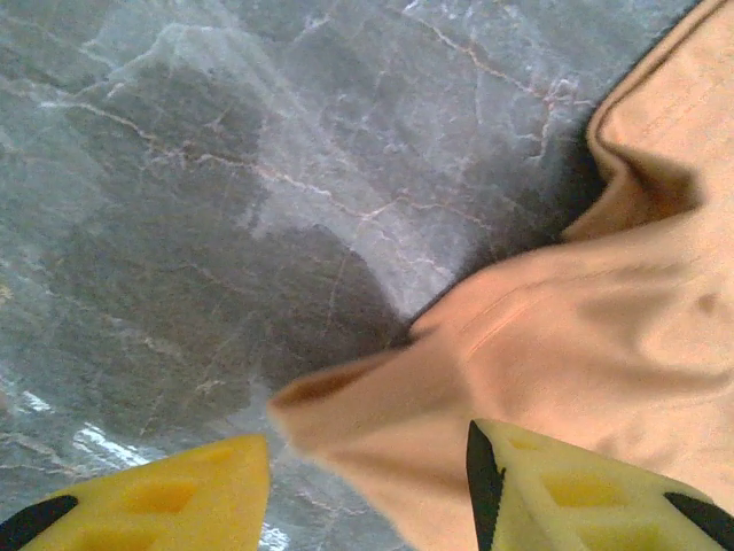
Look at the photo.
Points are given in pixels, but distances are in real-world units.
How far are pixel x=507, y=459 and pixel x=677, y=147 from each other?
Estimated: 112 millimeters.
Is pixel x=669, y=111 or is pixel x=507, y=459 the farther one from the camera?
The more distant is pixel x=669, y=111.
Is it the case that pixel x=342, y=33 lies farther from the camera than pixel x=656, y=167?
no
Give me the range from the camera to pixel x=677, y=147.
Pixel x=677, y=147 sits about 130 millimeters away.
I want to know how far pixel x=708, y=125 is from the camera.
Roughly 132 millimeters.
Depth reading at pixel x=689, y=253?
Around 123 millimeters.
